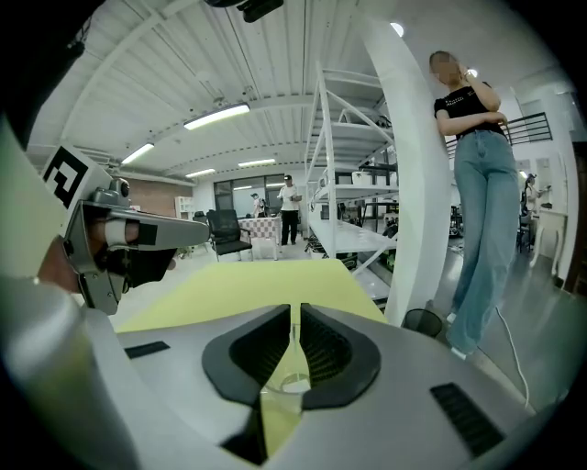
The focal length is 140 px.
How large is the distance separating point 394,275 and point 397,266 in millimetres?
72

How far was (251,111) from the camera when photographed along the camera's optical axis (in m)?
1.871

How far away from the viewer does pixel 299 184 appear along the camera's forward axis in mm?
4946

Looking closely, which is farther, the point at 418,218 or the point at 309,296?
the point at 418,218

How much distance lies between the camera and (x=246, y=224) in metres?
2.386

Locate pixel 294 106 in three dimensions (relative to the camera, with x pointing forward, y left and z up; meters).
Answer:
(1.856, -0.021, 2.193)

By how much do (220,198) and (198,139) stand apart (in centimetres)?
241.9

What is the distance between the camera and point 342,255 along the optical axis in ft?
5.101

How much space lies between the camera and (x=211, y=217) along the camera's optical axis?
6.715 feet

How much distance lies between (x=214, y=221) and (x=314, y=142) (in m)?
1.938

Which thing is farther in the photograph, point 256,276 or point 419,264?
point 419,264

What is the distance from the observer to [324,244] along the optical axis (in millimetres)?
1135

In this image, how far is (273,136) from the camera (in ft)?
10.417

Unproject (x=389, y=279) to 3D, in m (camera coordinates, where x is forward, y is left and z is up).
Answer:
(1.062, -0.850, -0.386)

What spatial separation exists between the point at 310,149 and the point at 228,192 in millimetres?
3869

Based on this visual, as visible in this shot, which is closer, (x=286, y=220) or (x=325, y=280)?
(x=325, y=280)

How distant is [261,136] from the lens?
10.257ft

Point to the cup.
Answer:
(292, 383)
